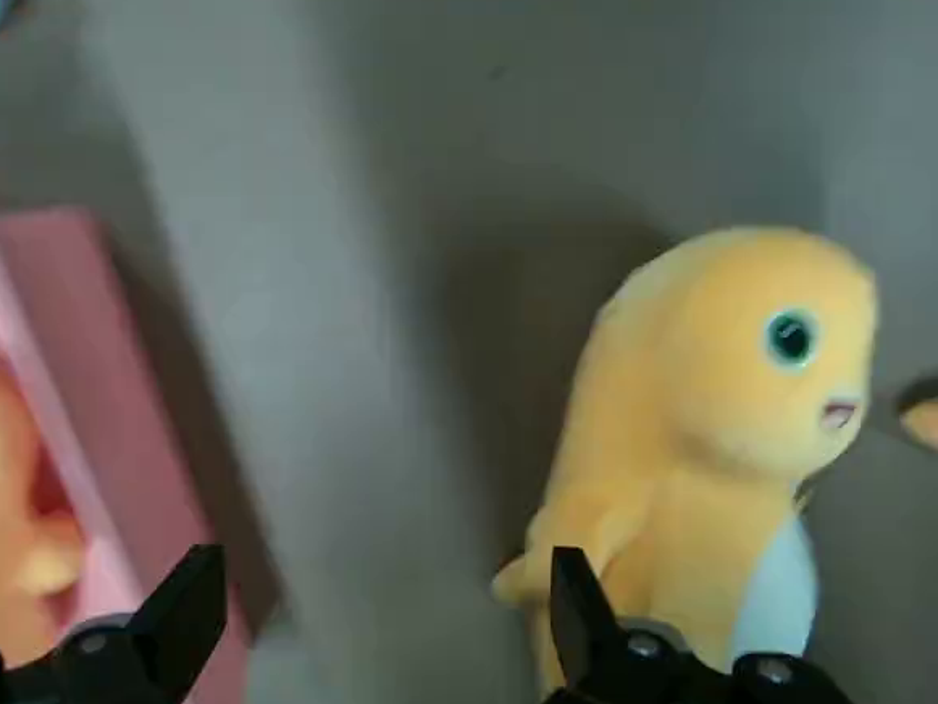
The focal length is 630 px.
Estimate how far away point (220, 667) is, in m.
0.353
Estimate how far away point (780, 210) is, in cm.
32.7
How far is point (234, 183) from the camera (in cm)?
31.2
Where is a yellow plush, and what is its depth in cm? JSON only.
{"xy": [720, 389], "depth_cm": 23.9}
